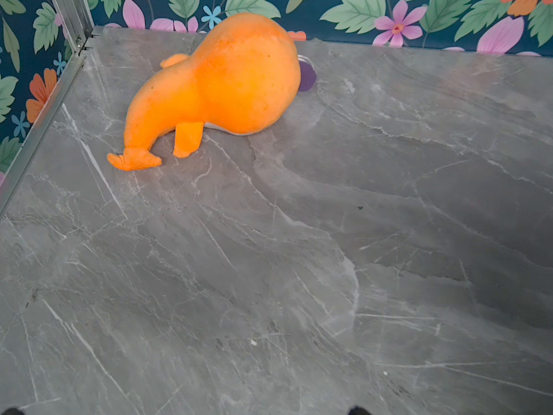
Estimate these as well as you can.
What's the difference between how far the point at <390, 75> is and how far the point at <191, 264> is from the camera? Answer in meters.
about 0.169 metres
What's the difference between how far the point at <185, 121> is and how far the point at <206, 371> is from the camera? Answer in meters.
about 0.097 metres
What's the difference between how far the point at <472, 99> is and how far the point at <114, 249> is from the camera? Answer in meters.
about 0.164 metres
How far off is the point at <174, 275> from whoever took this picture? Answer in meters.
about 0.301 metres
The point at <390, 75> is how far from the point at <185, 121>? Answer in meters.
about 0.271 metres
